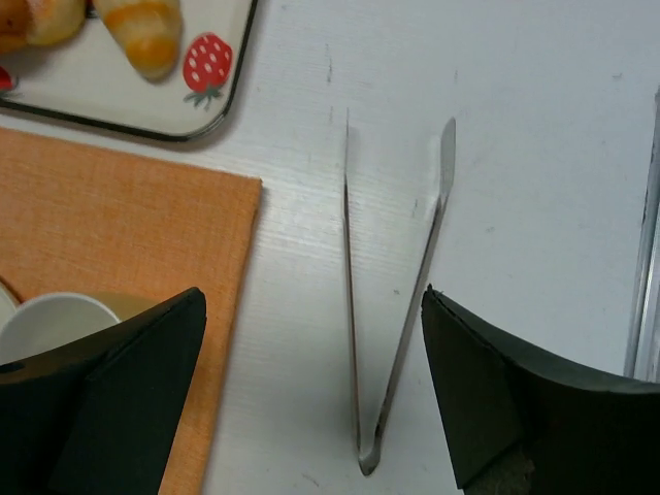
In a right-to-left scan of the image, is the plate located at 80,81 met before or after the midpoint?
after
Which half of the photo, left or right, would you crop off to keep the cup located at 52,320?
right
